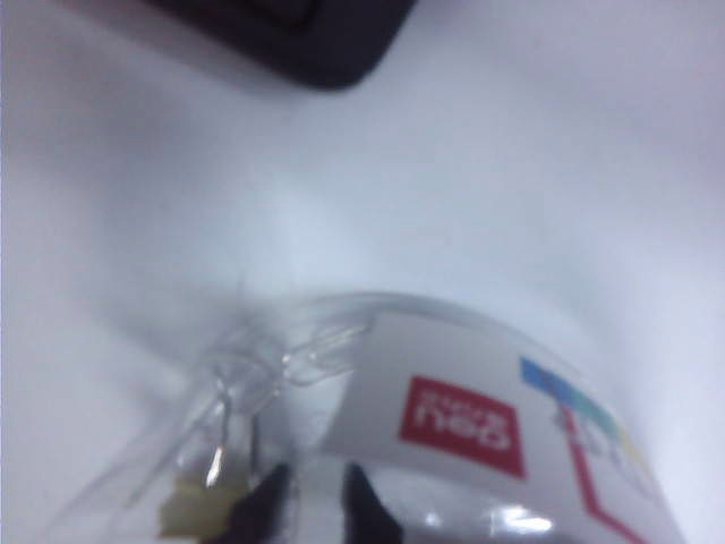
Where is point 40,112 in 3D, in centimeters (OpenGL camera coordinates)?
(-5.6, 2.7, -8.7)

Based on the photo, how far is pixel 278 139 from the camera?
8.0cm

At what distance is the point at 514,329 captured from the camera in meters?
0.084

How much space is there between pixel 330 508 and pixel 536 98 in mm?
82

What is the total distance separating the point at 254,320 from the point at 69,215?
0.125 feet

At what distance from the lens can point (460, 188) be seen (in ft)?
0.254

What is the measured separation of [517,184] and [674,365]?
3.8 cm

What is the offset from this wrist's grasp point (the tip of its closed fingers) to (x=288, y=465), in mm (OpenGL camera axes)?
(-6, 2, -1)

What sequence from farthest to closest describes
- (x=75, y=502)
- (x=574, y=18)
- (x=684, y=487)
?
(x=75, y=502) → (x=684, y=487) → (x=574, y=18)

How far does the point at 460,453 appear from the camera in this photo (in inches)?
2.49

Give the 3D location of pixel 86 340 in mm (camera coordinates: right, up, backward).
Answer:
(-57, -13, -103)

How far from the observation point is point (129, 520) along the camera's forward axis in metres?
0.116

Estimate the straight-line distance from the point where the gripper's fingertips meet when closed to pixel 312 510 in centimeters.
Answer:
1.0

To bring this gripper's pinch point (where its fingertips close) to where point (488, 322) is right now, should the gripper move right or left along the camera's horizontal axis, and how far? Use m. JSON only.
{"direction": "right", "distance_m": 0.028}

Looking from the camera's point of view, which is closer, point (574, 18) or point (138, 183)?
point (574, 18)

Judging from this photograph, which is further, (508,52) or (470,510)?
(470,510)

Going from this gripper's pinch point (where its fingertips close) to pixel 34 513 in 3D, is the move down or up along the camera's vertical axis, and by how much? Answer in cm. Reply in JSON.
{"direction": "down", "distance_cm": 2.2}

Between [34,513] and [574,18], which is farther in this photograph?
[34,513]

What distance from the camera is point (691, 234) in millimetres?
73

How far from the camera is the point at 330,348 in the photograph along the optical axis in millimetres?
86

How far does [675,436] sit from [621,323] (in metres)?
0.023

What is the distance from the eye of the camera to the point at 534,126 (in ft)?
0.237

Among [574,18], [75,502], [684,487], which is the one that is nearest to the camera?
[574,18]

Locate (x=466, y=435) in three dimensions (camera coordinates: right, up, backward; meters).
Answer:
(0.012, -0.020, -0.065)

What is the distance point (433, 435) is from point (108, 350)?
0.072m

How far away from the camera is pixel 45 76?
0.277 ft

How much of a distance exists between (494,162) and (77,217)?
0.073 m
